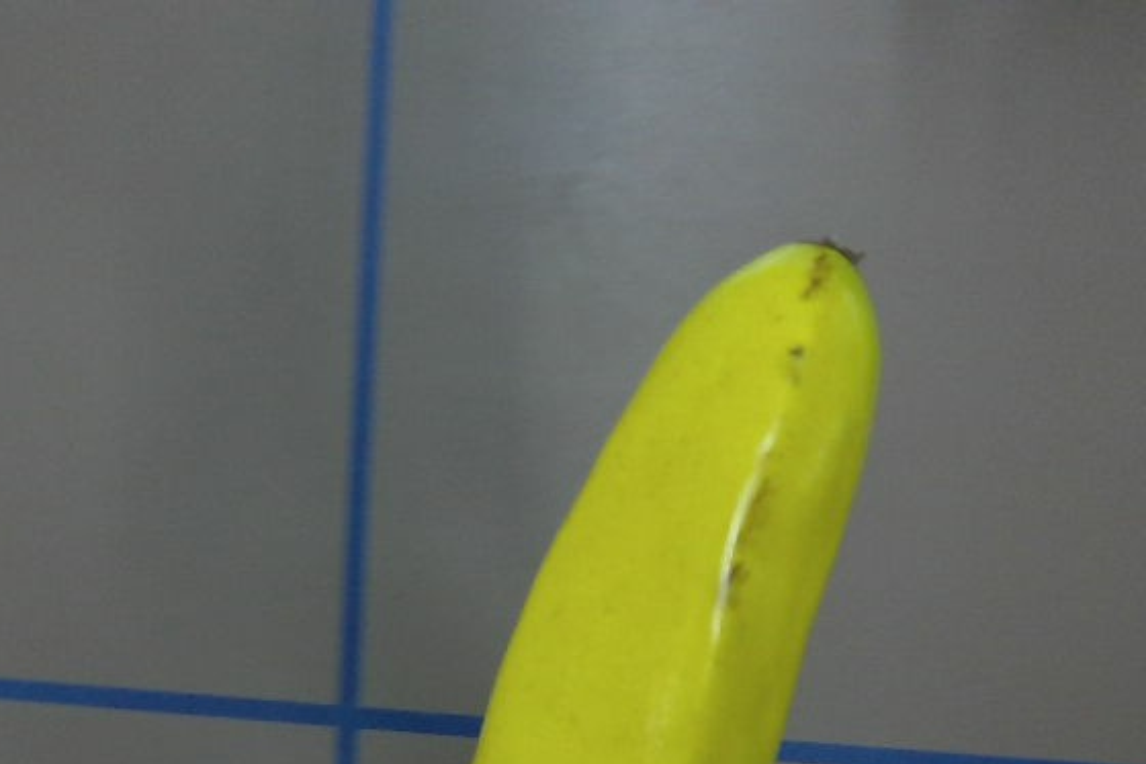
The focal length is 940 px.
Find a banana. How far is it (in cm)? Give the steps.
Location: (639, 707)
Opposite edges: (535, 582), (800, 658)
Size in the image = sqrt((800 - 535)^2 + (658 - 582)^2) = 276 px
Physical size: about 3.8 cm
Distance from the camera = focal length * physical size / size in the image = 940 * 3.8 / 276 = 12.9 cm
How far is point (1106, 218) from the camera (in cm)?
42.9
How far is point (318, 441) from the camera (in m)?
0.441
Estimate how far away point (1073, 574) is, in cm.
42.2
